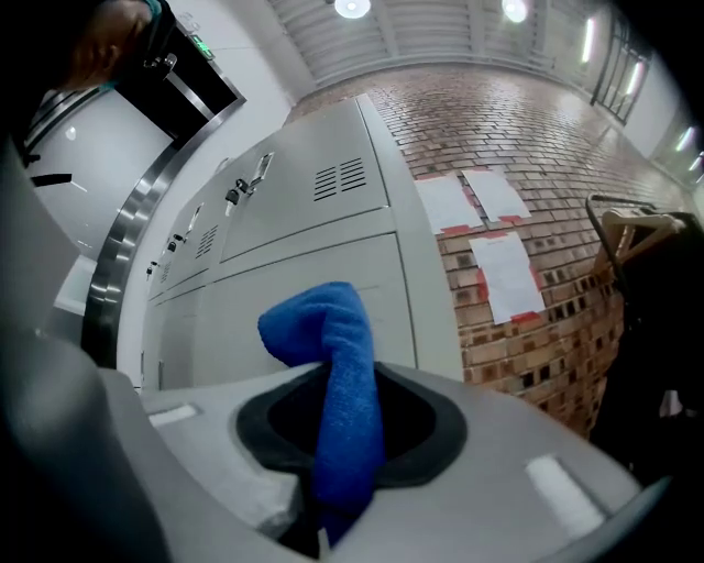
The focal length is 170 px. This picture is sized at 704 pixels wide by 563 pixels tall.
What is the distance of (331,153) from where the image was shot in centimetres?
21.8

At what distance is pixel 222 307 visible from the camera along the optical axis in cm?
18.6

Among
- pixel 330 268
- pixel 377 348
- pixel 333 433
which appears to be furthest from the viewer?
pixel 330 268

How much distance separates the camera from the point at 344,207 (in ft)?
0.56

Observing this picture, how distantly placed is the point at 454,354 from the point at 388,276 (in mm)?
75

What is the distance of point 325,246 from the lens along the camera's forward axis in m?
0.16

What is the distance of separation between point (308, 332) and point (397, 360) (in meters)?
0.07

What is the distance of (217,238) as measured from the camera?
0.831ft

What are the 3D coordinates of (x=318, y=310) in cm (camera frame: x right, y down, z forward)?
(-2.4, 2.0, 11.1)

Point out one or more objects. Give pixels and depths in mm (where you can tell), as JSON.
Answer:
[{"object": "grey door", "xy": [288, 266], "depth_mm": 167}, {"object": "blue cloth", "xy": [336, 389], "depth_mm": 82}, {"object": "brick wall", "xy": [561, 233]}]

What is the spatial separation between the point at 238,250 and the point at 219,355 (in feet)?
0.48

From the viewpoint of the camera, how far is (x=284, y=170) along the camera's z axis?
0.25m

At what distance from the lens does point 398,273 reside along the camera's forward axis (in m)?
0.13

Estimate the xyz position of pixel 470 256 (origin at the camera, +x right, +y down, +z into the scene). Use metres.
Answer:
(0.402, -0.083, 0.501)

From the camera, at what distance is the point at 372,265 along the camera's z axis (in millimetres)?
138

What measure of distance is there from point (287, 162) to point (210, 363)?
347 mm

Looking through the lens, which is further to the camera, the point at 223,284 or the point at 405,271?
the point at 223,284

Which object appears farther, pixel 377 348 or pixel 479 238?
pixel 479 238
